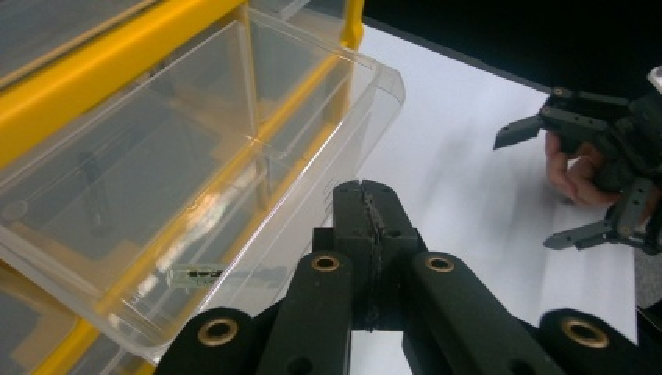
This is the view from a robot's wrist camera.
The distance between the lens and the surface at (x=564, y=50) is 1268 mm.
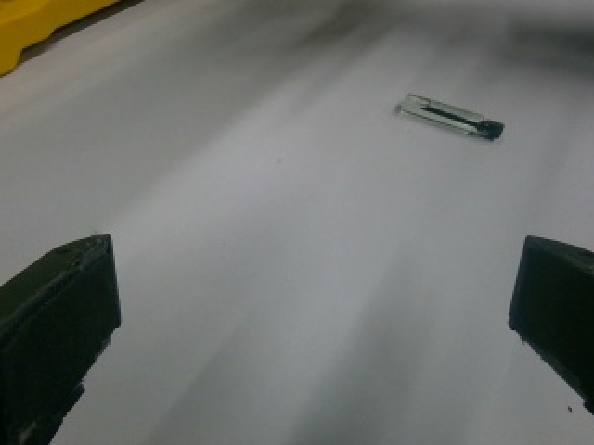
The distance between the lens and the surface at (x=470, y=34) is 285 mm.
